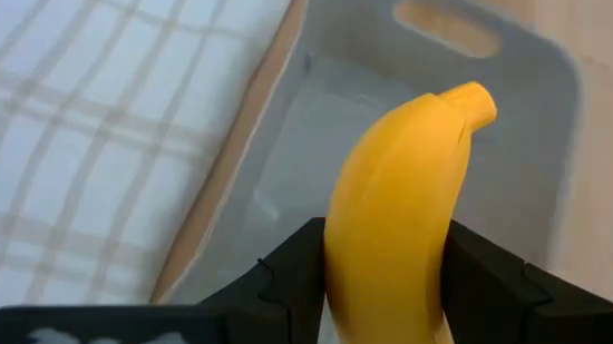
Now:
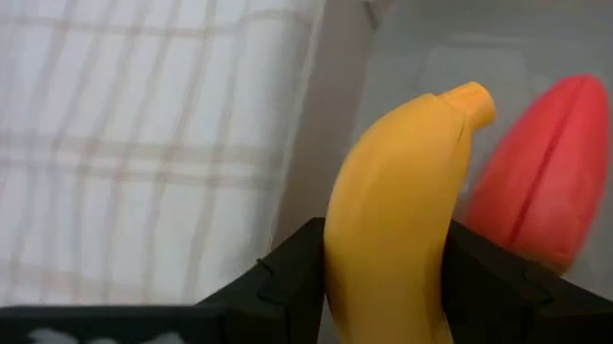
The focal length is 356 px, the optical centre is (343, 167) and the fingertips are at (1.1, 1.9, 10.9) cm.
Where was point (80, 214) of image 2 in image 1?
out of view
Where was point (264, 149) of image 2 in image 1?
[207, 135]
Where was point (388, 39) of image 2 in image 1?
[314, 85]
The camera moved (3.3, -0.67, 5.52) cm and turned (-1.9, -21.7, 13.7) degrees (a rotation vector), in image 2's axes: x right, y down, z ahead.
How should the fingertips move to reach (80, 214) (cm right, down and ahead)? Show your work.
In image 1: out of view, so can't triangulate
Estimated depth ≈ 17.3 cm
Right of the camera = (x - centre x) * depth / focal length = (80 - 343) * 17.3 / 356 = -12.8 cm
Down from the camera = (y - centre y) * depth / focal length = (214 - 167) * 17.3 / 356 = 2.3 cm
Offset = (right, down, depth) - fingertips = (-12.8, 2.3, 17.3) - (1.1, 1.9, 10.9) = (-13.9, 0.4, 6.4) cm
Is that point where the fingertips would close? no
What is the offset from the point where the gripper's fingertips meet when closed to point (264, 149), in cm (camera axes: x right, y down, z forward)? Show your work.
In image 1: (207, 135)
Lens distortion: small
Without the rotation = (207, 135) rotated by (1.9, 21.7, -13.7) degrees = (342, 141)
Disparity in x = 342 - 264 = 78 px
Pixels from centre = 342 - 343 = -1 px
Depth = (focal length * move right - pixels from centre * move ahead) / disparity = (356 * 3.3 - (-1) * 5.52) / 78 = (1174.8 - (-5.52)) / 78 = 1180.32 / 78 = 15.1 cm
Right of the camera = (x - centre x) * depth / focal length = (264 - 343) * 15.1 / 356 = -3.4 cm
Down from the camera = (y - centre y) * depth / focal length = (149 - 167) * 15.1 / 356 = -0.8 cm
Offset = (right, down, depth) - fingertips = (-3.4, -0.8, 15.1) - (1.1, 1.9, 10.9) = (-4.5, -2.7, 4.2) cm
Is that point where the fingertips would close? no
